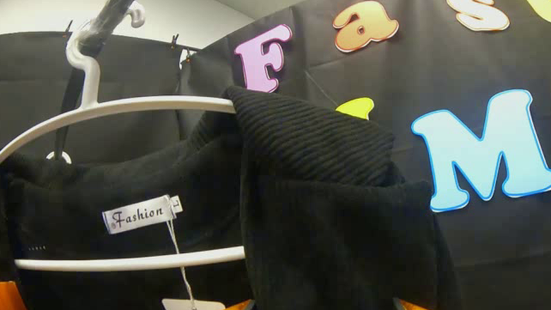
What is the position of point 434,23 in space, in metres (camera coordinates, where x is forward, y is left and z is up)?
(0.671, -0.464, 0.495)

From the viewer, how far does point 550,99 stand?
424 mm

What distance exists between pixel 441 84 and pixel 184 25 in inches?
94.56

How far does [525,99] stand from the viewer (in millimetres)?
473

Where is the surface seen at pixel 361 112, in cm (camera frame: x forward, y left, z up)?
(77.1, -24.7, 14.7)

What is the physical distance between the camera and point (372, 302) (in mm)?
111

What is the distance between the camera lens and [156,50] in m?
1.161

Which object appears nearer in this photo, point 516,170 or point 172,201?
point 172,201

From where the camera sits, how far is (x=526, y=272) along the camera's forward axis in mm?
386

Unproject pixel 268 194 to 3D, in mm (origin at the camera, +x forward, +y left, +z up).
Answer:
(127, 4, -21)

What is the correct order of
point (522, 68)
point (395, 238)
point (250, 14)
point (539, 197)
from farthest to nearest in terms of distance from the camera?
point (250, 14), point (522, 68), point (539, 197), point (395, 238)

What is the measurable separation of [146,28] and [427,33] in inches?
89.04

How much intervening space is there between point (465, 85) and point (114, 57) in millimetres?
1322

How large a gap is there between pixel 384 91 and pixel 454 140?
260 millimetres

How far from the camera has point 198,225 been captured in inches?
5.75

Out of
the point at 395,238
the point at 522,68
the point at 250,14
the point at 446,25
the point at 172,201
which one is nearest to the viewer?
the point at 395,238

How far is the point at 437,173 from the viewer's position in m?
0.602

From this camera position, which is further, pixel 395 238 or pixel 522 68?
pixel 522 68

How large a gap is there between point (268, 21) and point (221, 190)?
1129mm

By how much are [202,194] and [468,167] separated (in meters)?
0.646

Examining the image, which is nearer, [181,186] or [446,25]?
[181,186]

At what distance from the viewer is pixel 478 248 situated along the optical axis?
0.487 m

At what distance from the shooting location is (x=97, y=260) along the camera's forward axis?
133 millimetres
